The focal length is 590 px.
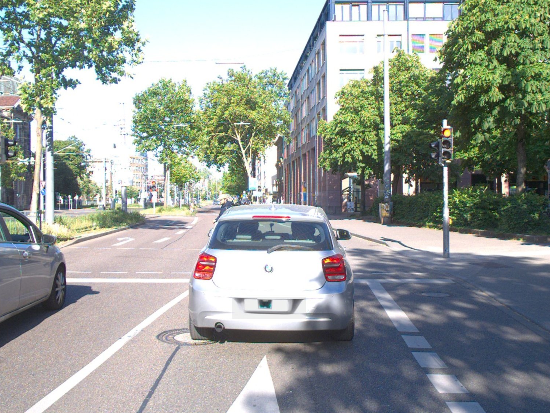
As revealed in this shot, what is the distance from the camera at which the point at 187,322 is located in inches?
286

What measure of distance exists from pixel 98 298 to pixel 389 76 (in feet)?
103

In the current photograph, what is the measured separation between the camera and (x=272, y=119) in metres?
76.6

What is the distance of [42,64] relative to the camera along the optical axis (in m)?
20.0

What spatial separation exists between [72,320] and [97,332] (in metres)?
0.83

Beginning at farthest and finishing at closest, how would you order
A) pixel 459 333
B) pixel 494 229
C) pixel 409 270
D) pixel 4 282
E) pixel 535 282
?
pixel 494 229, pixel 409 270, pixel 535 282, pixel 459 333, pixel 4 282

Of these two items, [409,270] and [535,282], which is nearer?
[535,282]

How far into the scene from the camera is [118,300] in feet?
28.3

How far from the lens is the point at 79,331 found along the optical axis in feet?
22.0

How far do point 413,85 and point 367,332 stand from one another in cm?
3219

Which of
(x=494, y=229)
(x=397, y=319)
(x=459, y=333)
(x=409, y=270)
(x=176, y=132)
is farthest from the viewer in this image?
(x=176, y=132)

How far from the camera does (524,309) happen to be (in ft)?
26.5

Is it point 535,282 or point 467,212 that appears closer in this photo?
point 535,282

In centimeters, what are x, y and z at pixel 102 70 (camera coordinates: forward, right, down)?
(1977, -574, -433)

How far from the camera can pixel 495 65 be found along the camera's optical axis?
829 inches

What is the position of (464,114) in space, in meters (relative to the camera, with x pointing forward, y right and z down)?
(23.23, 7.53, -3.47)

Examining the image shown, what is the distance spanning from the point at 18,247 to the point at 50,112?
50.5 feet

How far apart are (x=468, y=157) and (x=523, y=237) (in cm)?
3060

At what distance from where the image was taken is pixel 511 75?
20456mm

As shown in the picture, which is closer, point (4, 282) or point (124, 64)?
point (4, 282)

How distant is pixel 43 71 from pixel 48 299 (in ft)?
49.9

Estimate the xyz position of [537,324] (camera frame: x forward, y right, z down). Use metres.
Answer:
(7.21, 3.23, 1.39)

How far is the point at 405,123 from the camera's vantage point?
127ft
